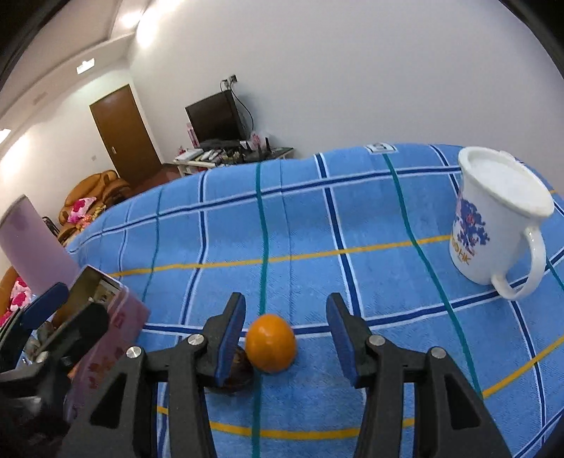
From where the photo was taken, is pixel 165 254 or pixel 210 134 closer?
pixel 165 254

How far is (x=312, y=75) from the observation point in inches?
37.37

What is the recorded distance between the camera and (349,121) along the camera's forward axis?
1.029 metres

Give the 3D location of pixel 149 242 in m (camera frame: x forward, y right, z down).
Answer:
(0.266, -0.193, -0.001)

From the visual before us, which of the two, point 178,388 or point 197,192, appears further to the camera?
point 197,192

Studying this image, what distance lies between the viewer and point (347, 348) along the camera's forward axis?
77 mm

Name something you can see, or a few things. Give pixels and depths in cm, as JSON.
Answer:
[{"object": "television", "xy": [215, 120], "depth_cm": 155.4}, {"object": "desk", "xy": [300, 218], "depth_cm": 22.9}]

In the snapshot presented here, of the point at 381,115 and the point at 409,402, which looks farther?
the point at 381,115

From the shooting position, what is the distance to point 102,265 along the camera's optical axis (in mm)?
277

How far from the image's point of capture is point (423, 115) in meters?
0.725

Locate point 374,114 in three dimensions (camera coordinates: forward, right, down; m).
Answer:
(0.903, 0.462, -0.660)

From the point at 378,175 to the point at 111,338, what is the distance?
319 mm

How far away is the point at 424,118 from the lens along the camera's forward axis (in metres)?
0.730

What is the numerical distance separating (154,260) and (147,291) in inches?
1.89

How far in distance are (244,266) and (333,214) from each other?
0.353 feet

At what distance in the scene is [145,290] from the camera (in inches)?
8.78

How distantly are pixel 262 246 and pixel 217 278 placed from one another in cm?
5.9

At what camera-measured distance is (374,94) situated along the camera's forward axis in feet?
2.694
